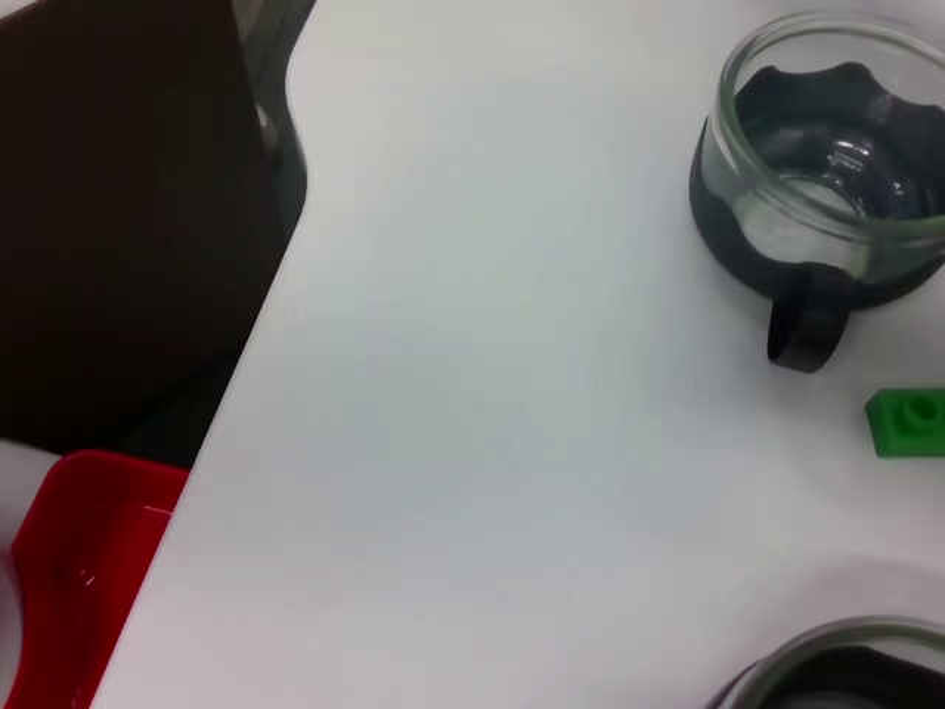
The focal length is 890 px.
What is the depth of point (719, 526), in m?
0.219
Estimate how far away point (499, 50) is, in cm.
29.6
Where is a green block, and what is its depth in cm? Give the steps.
Location: (907, 417)
Edge pixels: (905, 390), (905, 455)
Size in the image = 455 - 390 = 65 px
True size ≈ 1.6 cm
Depth = focal length * true size / size in the image = 890 * 1.6 / 65 = 21.9 cm
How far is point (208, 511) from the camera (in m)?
0.219
